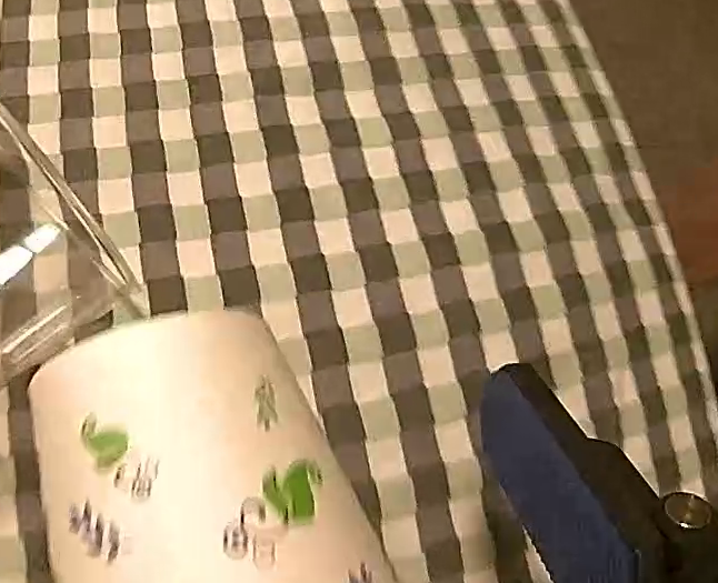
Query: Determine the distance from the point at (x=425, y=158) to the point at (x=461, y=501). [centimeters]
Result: 9.7 centimeters
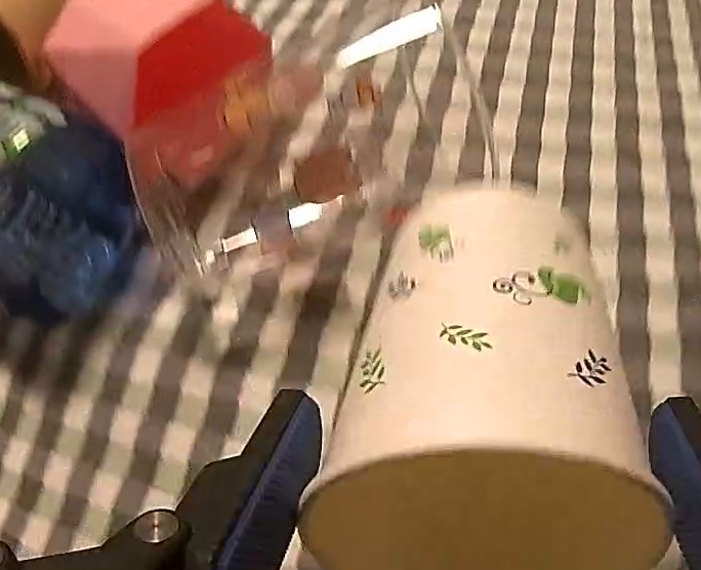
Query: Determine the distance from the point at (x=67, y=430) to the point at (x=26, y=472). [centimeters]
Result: 2.0 centimeters
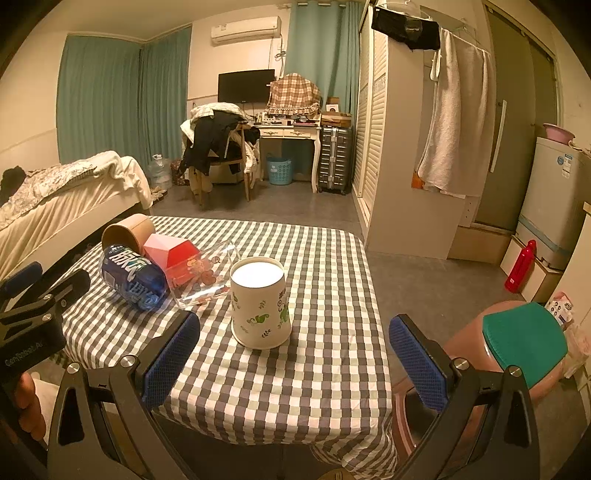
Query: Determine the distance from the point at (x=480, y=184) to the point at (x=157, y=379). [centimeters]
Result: 157.6 centimeters
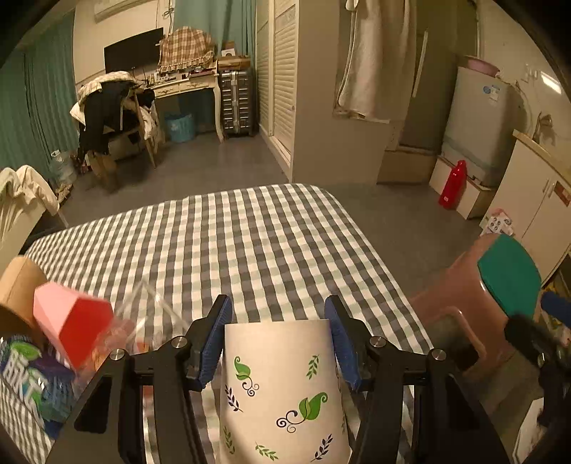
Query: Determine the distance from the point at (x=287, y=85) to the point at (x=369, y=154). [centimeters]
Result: 66.1 centimeters
